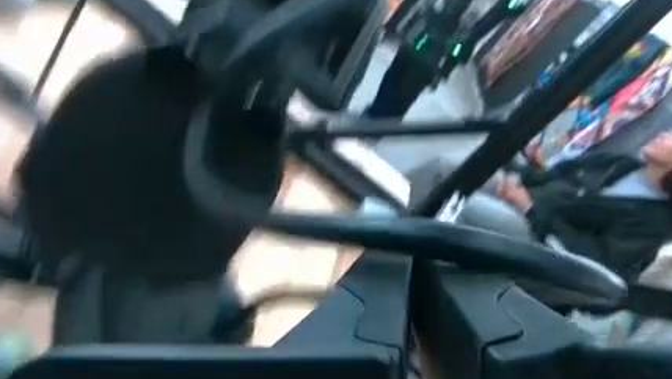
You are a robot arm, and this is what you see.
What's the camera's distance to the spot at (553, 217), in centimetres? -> 211 cm.
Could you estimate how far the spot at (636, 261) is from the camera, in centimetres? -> 197 cm.
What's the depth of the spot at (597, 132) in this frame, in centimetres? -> 382 cm.
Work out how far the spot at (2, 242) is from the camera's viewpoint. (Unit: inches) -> 8 in.
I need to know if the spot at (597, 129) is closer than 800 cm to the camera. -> Yes.
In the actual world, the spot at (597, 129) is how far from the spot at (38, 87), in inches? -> 161 in.
